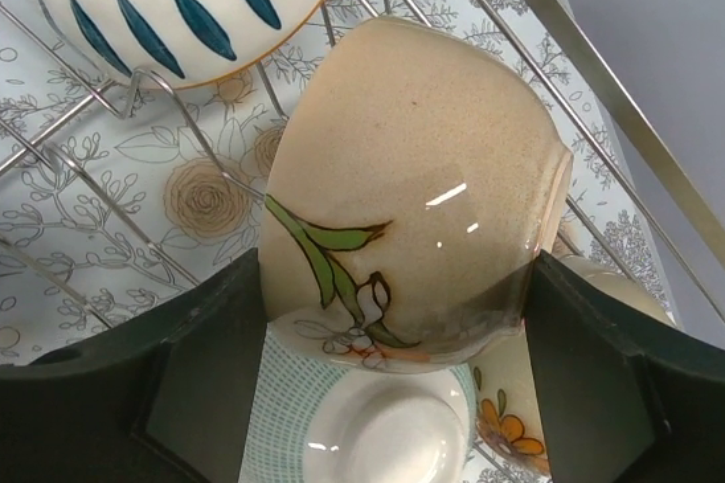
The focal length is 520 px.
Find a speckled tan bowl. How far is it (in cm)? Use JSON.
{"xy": [420, 179], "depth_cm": 12.5}
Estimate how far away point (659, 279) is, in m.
0.364
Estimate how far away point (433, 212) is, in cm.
12.5
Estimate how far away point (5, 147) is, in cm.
21.1
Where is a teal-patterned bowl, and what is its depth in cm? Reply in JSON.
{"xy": [340, 437], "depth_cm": 18.5}
